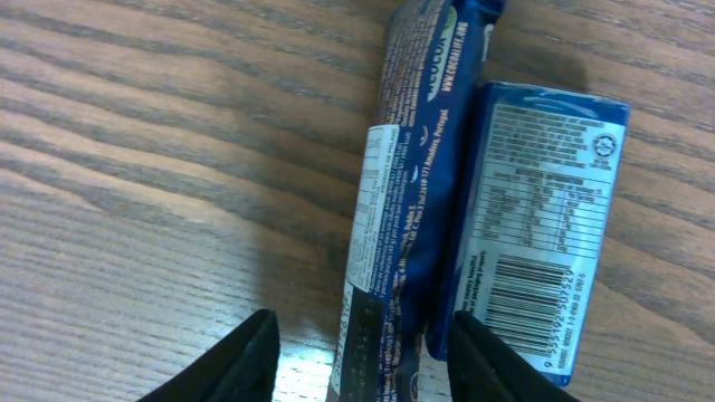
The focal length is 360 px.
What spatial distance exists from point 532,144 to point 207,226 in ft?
0.332

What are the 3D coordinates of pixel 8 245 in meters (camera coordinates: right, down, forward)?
(-0.117, 0.015, 0.120)

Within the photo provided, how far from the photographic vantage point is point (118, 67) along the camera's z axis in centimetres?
11.7

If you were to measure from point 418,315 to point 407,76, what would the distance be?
0.203 ft

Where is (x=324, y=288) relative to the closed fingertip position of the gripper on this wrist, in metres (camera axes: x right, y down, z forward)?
(-0.011, -0.005, 0.025)

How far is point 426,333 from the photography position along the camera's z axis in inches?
4.04

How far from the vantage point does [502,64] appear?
0.382ft

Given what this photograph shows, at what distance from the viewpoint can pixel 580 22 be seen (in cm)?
11.6

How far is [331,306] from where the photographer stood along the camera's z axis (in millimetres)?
120

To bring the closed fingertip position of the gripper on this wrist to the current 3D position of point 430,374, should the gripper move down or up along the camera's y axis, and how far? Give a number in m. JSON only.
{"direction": "down", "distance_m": 0.024}

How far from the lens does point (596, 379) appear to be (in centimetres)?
12.1

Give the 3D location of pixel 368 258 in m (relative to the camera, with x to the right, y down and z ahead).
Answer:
(0.002, 0.015, 0.093)

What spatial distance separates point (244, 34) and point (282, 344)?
10.3cm

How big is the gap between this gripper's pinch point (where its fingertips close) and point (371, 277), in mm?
15

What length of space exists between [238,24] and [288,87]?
0.026m

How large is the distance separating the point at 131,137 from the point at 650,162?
0.171 metres

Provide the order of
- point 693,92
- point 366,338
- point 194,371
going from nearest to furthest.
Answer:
point 194,371 → point 366,338 → point 693,92

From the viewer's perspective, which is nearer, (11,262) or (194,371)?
(194,371)

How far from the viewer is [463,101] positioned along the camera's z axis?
9.2cm

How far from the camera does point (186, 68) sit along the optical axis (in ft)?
0.383

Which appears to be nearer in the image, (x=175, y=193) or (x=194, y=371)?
(x=194, y=371)

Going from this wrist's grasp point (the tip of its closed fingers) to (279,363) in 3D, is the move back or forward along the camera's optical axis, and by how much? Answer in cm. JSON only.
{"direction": "forward", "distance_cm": 2.6}

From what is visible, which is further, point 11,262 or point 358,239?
point 11,262

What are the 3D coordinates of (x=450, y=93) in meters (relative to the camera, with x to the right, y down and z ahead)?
(0.022, -0.027, 0.090)

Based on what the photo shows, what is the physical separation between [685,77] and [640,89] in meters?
0.015

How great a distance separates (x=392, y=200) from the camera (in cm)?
9.2

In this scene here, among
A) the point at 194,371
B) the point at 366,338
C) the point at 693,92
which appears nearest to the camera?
the point at 194,371
